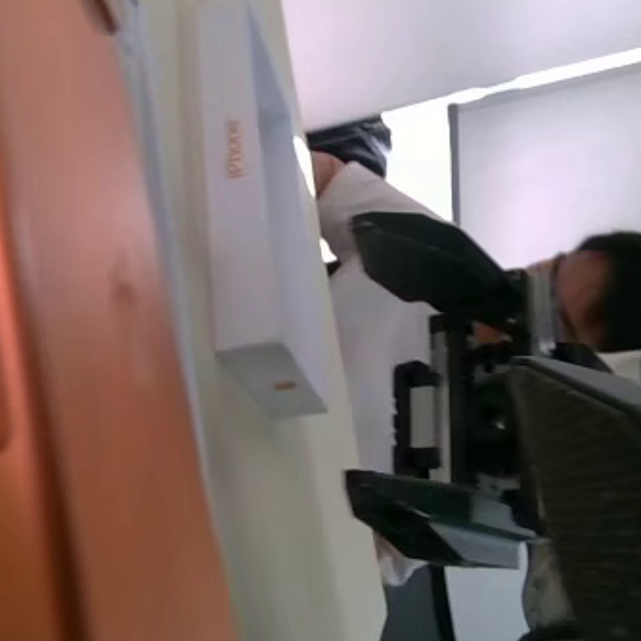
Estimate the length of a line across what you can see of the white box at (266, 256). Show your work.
Actual size ≈ 19.0 cm
Opposite edges: (253, 16), (276, 415)
Size in pixels = √((276 − 253)² + (415 − 16)²) = 400 px
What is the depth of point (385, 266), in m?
0.208
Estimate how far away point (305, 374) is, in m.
0.323
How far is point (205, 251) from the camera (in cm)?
30.1
